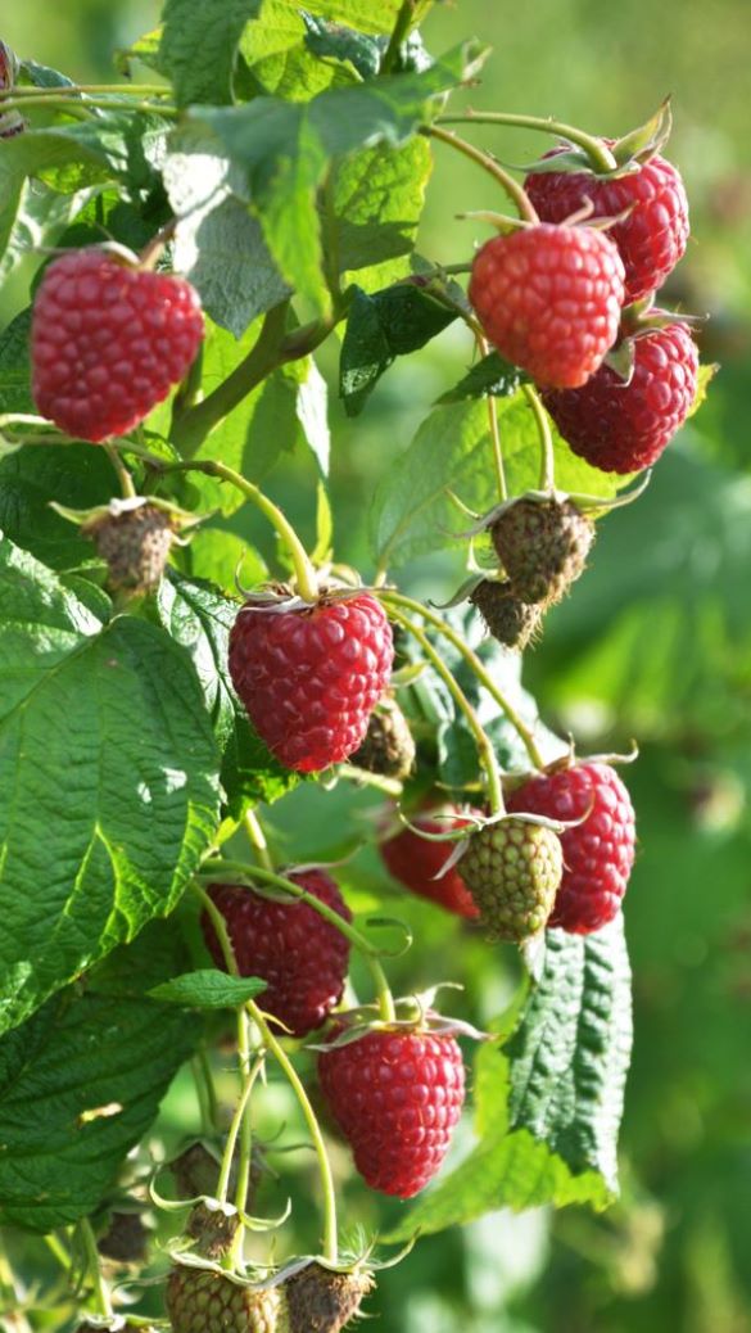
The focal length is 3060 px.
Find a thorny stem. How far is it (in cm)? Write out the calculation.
Position in the image: (289, 1075)
Edge pixels: (195, 880), (336, 1256)
Span in the image = √((336 - 195)² + (1256 - 880)²) = 402 px
Physical span ≈ 5.6 cm
Distance from the camera = focal length × physical span / span in the image = 3060 × 5.6 / 402 = 42.6 cm
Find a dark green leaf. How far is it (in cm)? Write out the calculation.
Position in the image: (313, 147)
Edge pixels: (254, 203), (473, 45)
Span in the image = √((473 - 254)² + (203 - 45)²) = 270 px
Physical span ≈ 3.2 cm
Distance from the camera = focal length × physical span / span in the image = 3060 × 3.2 / 270 = 36.3 cm
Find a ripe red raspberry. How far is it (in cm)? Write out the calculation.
Position in the image: (109, 342)
Edge pixels: (71, 433), (139, 269)
Span in the image = √((139 - 71)² + (433 - 269)²) = 178 px
Physical span ≈ 2.2 cm
Distance from the camera = focal length × physical span / span in the image = 3060 × 2.2 / 178 = 37.8 cm
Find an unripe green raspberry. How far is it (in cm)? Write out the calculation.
Position in the image: (512, 876)
Edge pixels: (511, 939), (514, 818)
Span in the image = √((514 - 511)² + (939 - 818)²) = 121 px
Physical span ≈ 1.7 cm
Distance from the camera = focal length × physical span / span in the image = 3060 × 1.7 / 121 = 43.0 cm
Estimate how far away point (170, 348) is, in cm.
38.1
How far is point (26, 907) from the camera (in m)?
0.40
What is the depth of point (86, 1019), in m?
0.46
